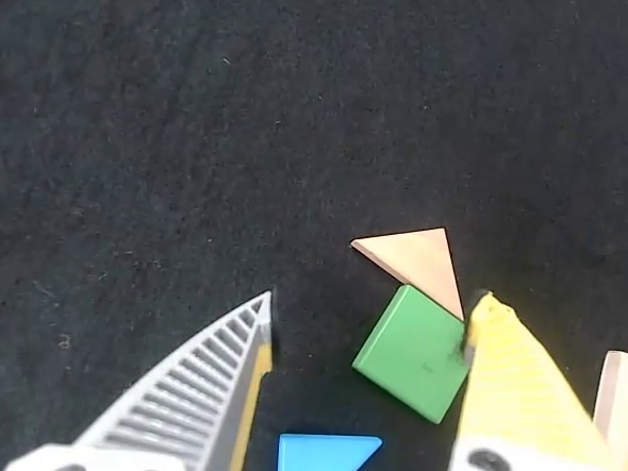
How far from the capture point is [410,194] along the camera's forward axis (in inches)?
7.30

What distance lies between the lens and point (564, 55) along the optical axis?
0.21m

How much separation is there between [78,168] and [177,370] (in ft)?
0.33

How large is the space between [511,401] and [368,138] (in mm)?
117

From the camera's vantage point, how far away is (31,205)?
0.16 m

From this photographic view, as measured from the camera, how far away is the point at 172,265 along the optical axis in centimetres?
16.7

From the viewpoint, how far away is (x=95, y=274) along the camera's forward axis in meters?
0.16

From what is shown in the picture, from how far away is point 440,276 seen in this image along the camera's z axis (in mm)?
180

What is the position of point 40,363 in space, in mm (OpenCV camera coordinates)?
(-88, 41, 155)

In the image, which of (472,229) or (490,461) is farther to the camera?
(472,229)

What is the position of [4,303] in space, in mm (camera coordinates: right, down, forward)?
(-101, 22, 156)

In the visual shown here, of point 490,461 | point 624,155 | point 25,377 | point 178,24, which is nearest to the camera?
point 490,461

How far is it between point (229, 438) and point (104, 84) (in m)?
0.14

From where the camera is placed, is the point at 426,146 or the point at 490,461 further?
the point at 426,146

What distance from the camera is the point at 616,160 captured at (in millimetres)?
203

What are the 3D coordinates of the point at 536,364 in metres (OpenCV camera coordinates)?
(0.047, 0.027, 0.104)

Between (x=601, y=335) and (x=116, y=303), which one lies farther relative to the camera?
(x=601, y=335)

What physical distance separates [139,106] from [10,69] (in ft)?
0.15

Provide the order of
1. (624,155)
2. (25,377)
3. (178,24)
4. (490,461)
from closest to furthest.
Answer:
(490,461)
(25,377)
(178,24)
(624,155)

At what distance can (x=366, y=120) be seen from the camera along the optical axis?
0.19 meters

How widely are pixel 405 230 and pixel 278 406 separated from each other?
0.08m

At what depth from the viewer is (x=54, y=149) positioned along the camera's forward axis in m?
0.17
